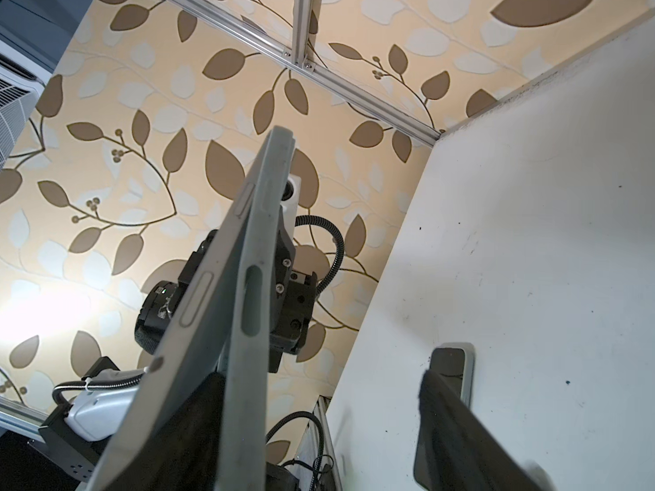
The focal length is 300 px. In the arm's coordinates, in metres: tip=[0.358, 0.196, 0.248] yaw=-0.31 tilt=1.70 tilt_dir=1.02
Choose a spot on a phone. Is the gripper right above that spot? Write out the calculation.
Phone: pixel (451, 359)
Going straight down, the gripper lands at: (318, 388)
Offset right in the picture ~ -0.069 m, after correcting for the viewing angle (in raw pixels, the point is right of the landing spot)
Offset up in the picture ~ 0.254 m
Picture right, in the arm's axes = (cos(yaw), sin(yaw)) = (cos(-0.31), sin(-0.31)) = (0.952, -0.305)
Picture up, in the arm's axes = (-sin(yaw), cos(yaw)) = (0.305, 0.952)
Move = offset right * picture right + offset up * picture up = -0.069 * (0.952, -0.305) + 0.254 * (0.305, 0.952) = (0.012, 0.263) m
Target = tip + move = (0.358, 0.196) + (0.012, 0.263) = (0.370, 0.459) m
Length of the move = sqrt(0.012**2 + 0.263**2) = 0.263 m
Lined up (within 0.02 m)? 0.263 >= 0.02, so no
